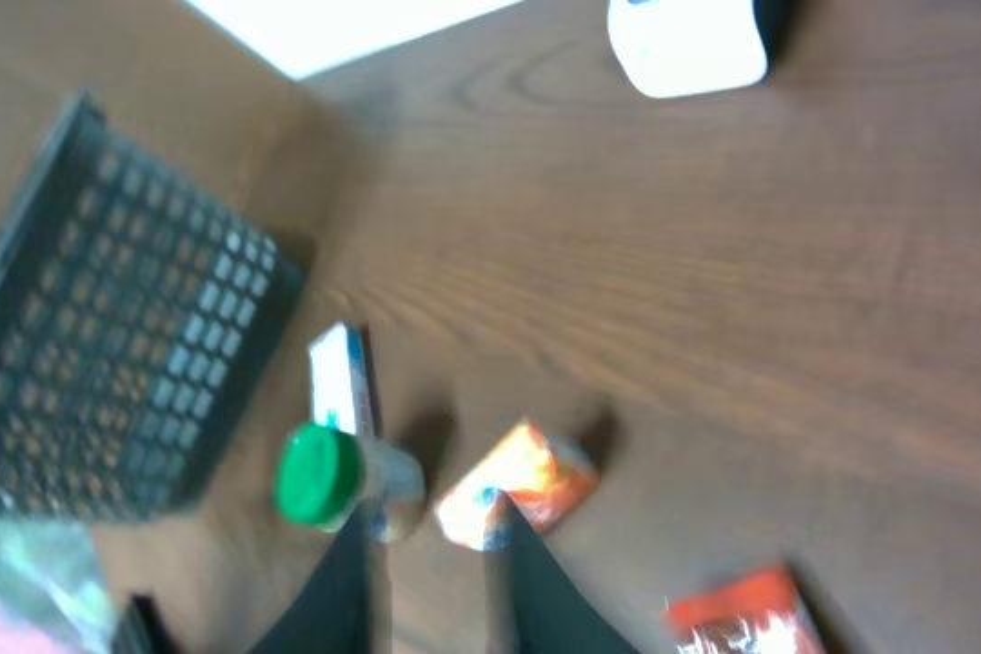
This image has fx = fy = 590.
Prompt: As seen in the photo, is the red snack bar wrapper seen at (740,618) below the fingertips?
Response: Yes.

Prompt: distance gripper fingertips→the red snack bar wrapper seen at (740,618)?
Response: 22.2 cm.

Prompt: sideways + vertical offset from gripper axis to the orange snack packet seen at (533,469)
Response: 5.7 cm right, 12.4 cm down.

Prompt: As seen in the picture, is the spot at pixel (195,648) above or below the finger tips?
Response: Below.

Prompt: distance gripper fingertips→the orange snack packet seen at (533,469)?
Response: 22.2 cm.

